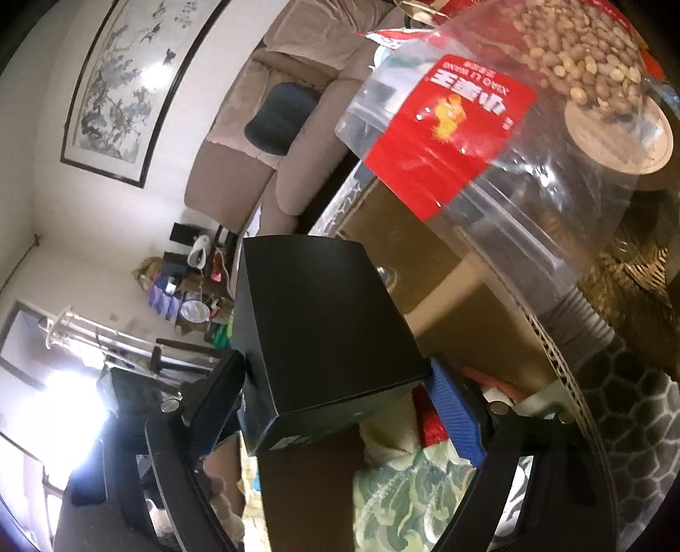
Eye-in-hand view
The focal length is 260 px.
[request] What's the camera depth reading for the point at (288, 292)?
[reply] roughly 11.1 cm
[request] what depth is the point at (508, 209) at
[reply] roughly 8.1 cm
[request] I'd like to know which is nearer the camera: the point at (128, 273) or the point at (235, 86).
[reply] the point at (235, 86)
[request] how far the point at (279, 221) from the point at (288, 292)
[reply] roughly 104.5 cm
